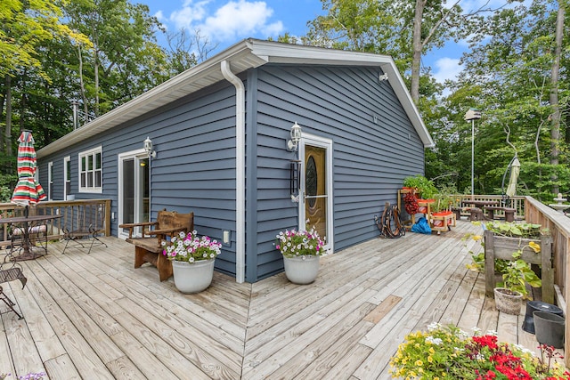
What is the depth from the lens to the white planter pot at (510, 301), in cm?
234.8
